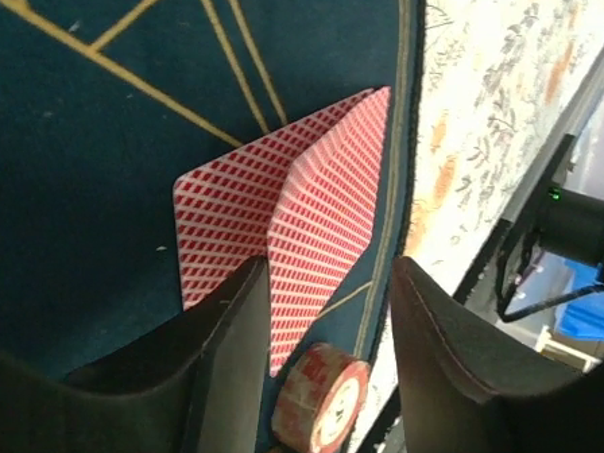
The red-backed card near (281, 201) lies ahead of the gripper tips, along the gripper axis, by 0.6 in.
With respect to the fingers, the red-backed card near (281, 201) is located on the left.
